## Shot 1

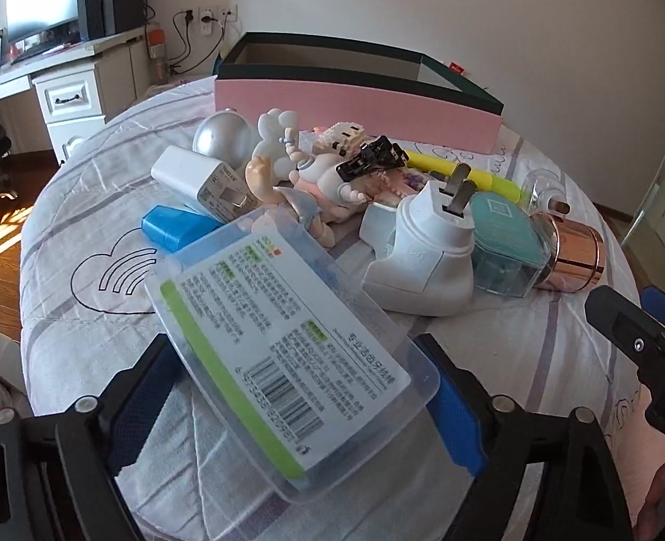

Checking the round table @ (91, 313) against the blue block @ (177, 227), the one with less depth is the round table.
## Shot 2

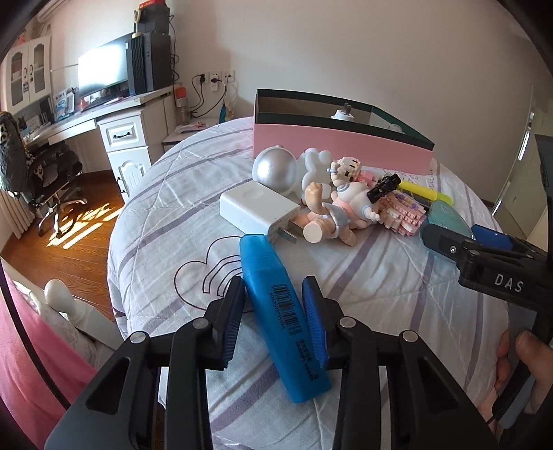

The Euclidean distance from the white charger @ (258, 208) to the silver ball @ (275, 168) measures 4.7 centimetres.
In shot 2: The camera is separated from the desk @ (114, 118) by 73.6 centimetres.
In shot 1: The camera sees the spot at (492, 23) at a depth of 107.0 centimetres.
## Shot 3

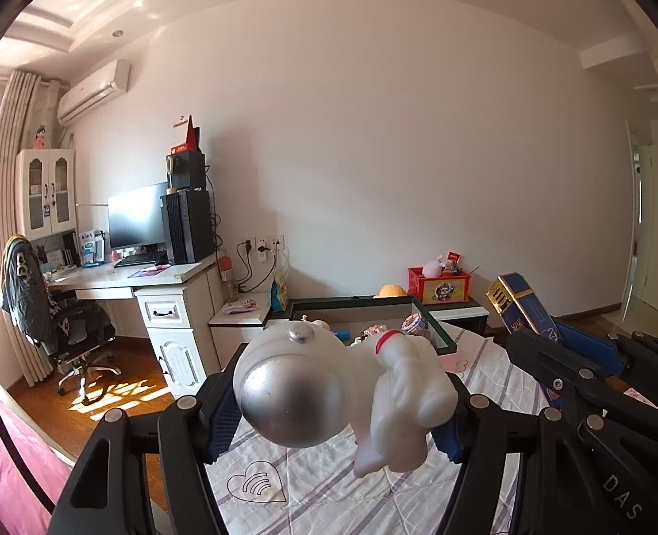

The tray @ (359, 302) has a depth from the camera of 60.8 centimetres.
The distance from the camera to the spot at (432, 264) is 145.2 centimetres.
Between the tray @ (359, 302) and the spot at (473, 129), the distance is 152.3 centimetres.
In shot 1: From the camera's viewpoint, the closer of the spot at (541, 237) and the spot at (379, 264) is the spot at (379, 264).
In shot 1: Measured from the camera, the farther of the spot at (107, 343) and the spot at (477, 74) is the spot at (477, 74).
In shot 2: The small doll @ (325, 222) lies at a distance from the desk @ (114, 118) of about 114.5 centimetres.
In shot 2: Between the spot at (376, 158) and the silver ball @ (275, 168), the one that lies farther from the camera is the spot at (376, 158).
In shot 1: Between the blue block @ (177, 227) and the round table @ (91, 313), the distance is 6.0 centimetres.
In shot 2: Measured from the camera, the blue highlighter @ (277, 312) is 9.8 centimetres away.
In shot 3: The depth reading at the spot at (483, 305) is 166.6 centimetres.
